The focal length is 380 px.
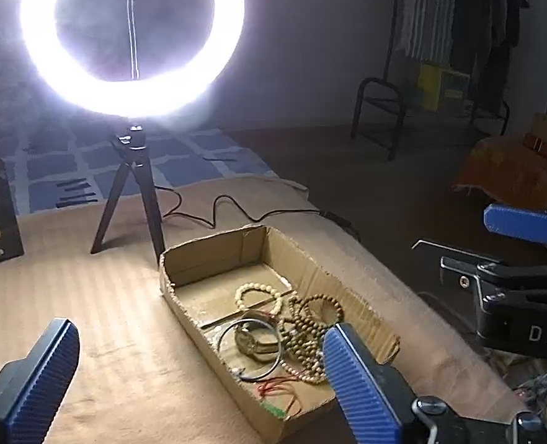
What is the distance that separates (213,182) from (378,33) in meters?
1.925

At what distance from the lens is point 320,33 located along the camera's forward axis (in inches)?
75.71

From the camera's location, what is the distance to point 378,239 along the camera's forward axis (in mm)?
1284

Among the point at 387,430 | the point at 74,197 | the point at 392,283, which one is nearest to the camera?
the point at 387,430

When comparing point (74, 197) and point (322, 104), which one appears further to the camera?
point (322, 104)

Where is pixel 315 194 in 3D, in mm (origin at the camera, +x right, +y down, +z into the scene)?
(169, -109, 1499)

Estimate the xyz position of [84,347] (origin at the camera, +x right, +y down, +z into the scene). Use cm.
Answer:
(-20.9, 14.4, 37.5)

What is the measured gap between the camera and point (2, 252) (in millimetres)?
451

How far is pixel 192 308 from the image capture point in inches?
17.65

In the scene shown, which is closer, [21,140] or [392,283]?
[392,283]

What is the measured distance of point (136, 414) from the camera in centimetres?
32.0

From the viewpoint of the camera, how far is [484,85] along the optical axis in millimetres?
2179

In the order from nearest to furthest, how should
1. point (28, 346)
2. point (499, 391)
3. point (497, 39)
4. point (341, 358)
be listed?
point (341, 358) → point (28, 346) → point (499, 391) → point (497, 39)

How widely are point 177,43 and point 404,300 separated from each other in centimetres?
46.4

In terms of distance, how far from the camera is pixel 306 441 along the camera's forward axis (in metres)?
0.328

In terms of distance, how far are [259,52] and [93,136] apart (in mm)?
1153

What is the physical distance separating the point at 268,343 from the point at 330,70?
2.000 m

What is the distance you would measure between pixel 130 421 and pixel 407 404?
12.50 inches

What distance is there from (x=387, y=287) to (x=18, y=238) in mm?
555

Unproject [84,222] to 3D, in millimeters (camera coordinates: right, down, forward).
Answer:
(-310, 1, 574)

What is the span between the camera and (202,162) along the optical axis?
2.808 feet

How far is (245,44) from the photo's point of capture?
5.726 ft

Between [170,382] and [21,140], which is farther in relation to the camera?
[21,140]
